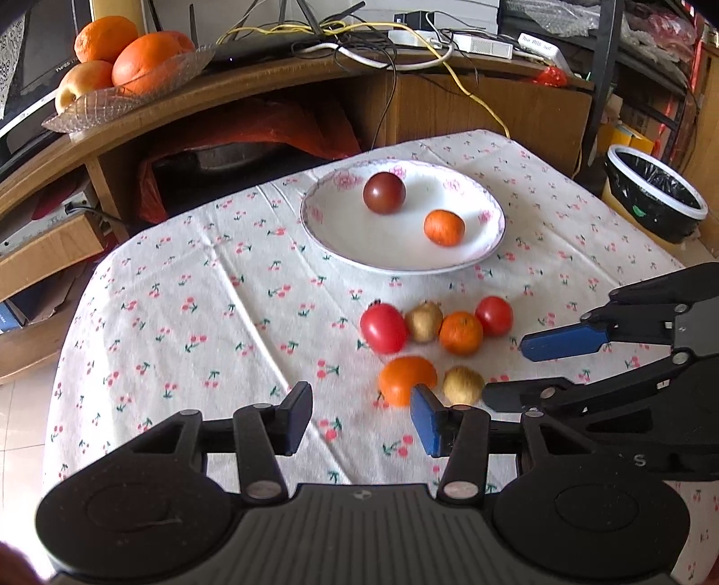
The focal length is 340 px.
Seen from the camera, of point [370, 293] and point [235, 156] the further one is point [235, 156].
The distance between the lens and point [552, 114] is 46 cm.
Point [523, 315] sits 25 cm from the camera.
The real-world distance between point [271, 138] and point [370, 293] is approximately 28 cm.
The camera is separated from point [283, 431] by 10 cm.
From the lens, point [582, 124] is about 49 cm away.
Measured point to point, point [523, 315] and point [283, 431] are 22 cm apart.
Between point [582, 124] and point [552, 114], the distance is 10 cm.
